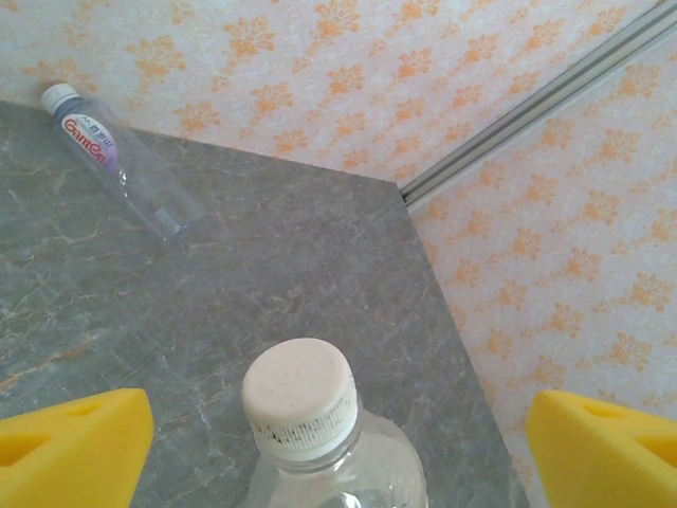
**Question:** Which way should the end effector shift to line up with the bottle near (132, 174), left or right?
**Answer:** left

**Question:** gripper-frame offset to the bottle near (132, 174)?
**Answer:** left by 19.8 cm / down by 3.1 cm / forward by 31.8 cm

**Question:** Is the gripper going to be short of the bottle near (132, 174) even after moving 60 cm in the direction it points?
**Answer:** no

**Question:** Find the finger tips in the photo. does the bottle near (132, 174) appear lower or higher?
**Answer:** higher

